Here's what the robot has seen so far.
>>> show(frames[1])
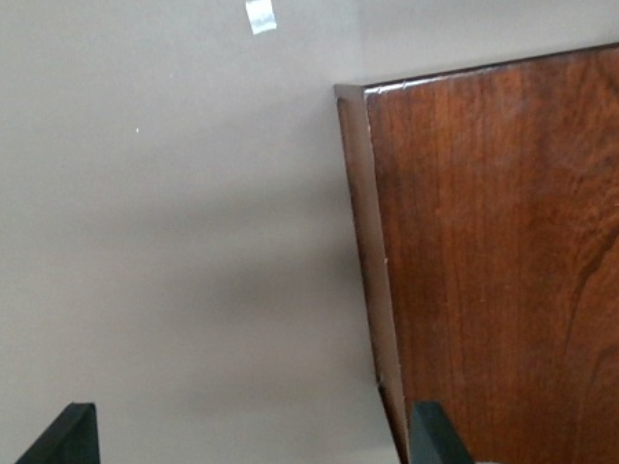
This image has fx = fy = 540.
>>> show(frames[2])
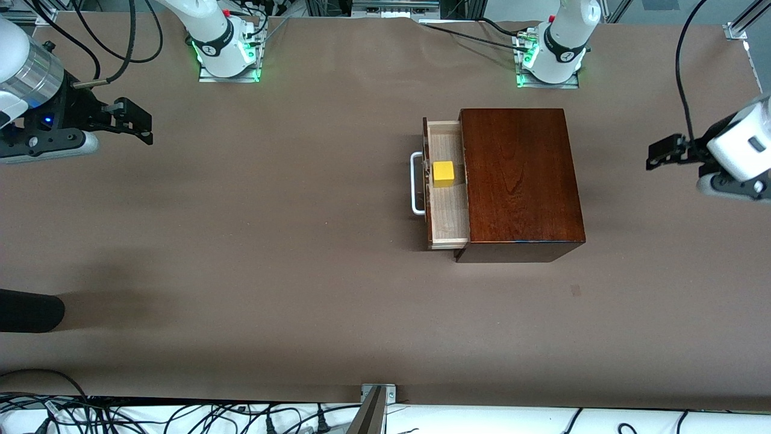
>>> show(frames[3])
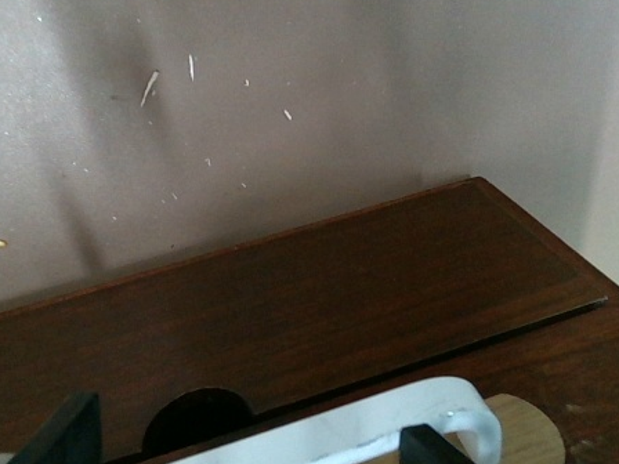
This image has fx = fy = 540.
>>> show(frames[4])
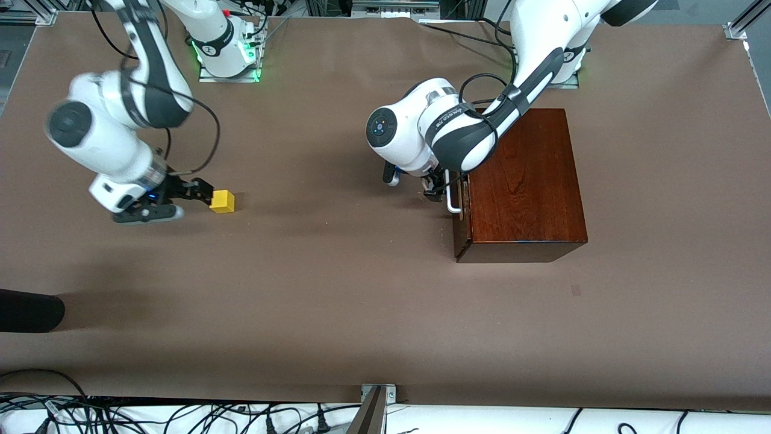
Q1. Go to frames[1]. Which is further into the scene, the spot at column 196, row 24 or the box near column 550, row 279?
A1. spot at column 196, row 24

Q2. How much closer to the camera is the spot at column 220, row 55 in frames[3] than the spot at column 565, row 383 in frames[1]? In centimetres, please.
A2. 15.2

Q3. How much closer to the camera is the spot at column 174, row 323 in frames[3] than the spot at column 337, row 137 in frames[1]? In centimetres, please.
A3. 31.3

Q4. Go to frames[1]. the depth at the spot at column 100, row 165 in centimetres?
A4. 53.7

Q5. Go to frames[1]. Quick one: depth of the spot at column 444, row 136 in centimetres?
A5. 33.4

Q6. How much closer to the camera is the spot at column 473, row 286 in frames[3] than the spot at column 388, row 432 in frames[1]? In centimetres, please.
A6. 41.3

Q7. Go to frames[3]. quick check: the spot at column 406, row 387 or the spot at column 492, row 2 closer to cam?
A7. spot at column 406, row 387

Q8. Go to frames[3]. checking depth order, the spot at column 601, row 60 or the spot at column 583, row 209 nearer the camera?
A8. spot at column 601, row 60

